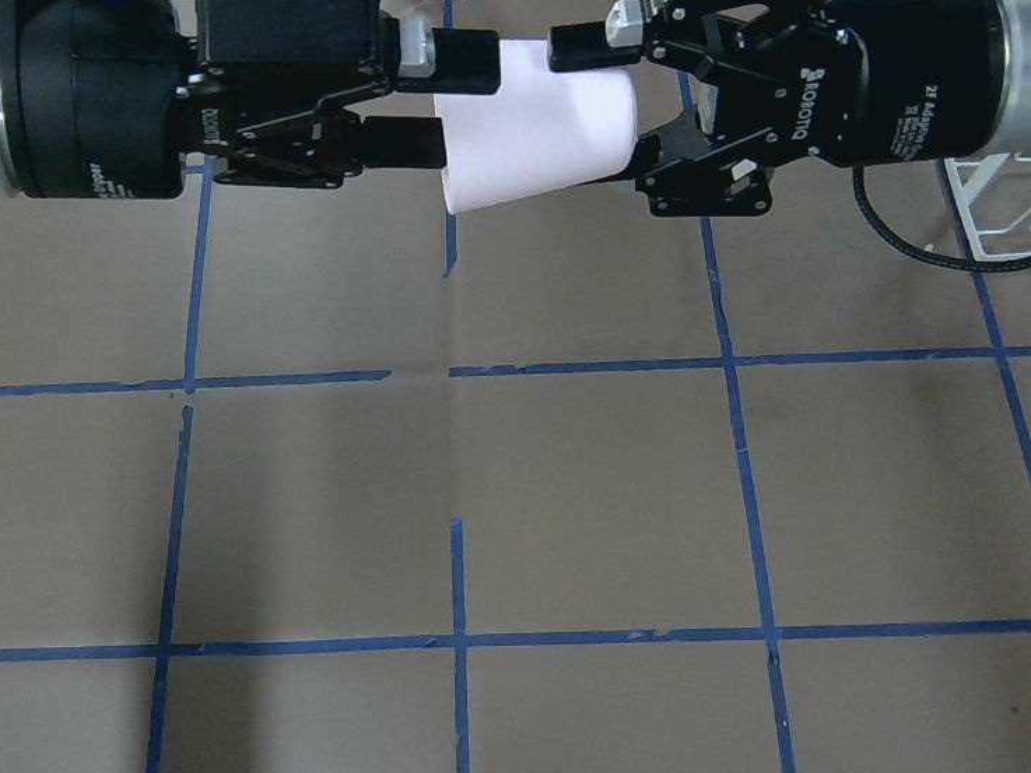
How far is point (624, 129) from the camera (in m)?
0.42
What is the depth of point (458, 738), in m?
0.75
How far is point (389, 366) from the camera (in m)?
0.89
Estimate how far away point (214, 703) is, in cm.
77.5
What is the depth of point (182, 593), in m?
0.81
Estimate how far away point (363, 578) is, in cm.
80.8
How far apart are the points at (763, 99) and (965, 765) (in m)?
0.57
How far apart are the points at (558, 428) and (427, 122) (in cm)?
46.7
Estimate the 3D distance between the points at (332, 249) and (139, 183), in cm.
59.0
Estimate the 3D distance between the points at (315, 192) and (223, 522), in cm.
34.7
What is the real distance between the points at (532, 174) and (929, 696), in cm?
57.2
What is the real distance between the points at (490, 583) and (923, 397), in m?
0.41
